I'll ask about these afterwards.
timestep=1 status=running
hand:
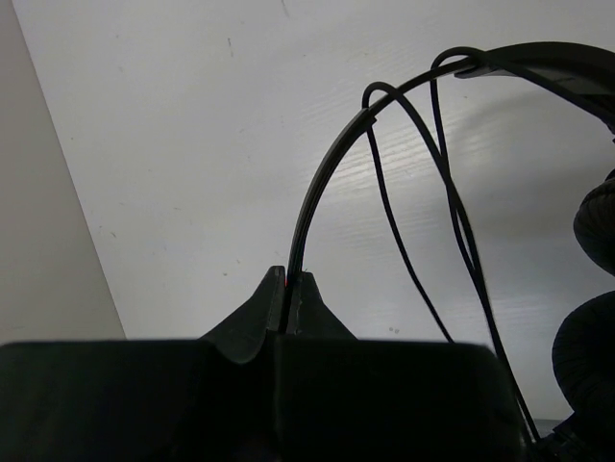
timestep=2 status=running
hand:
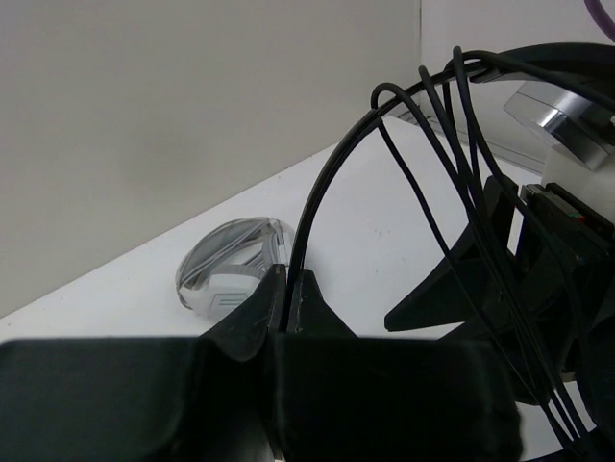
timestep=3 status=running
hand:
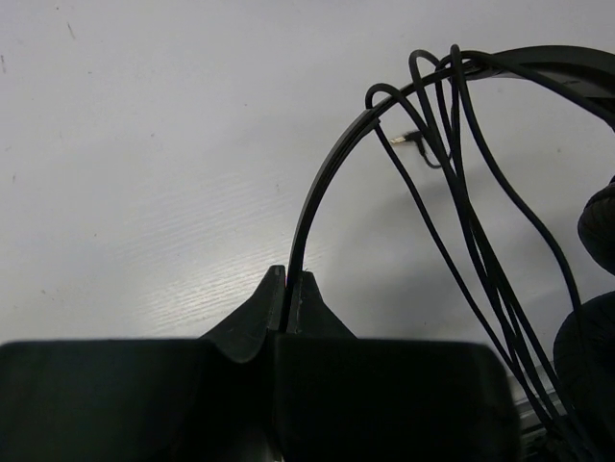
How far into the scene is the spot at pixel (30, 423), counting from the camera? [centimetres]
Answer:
3.0
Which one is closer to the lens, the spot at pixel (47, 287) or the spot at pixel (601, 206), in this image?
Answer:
spot at pixel (601, 206)
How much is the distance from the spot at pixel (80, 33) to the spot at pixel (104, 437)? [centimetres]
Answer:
38.6
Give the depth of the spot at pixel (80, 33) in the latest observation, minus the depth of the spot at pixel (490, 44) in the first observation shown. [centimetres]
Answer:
5.9
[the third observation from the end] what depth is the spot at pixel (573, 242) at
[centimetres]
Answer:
26.1
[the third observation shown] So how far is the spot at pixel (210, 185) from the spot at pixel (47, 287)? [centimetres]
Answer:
14.9
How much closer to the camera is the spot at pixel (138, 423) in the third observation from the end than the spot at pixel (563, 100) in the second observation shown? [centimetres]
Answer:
12.8
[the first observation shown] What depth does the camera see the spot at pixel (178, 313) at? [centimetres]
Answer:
46.4
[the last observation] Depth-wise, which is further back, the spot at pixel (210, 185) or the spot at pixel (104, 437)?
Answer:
spot at pixel (210, 185)
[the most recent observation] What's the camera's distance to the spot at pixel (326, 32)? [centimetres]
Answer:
30.4
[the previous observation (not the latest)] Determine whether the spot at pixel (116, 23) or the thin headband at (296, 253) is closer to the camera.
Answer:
thin headband at (296, 253)
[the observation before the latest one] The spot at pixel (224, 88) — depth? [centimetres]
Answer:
65.5
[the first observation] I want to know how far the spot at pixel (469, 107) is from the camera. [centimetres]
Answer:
27.2
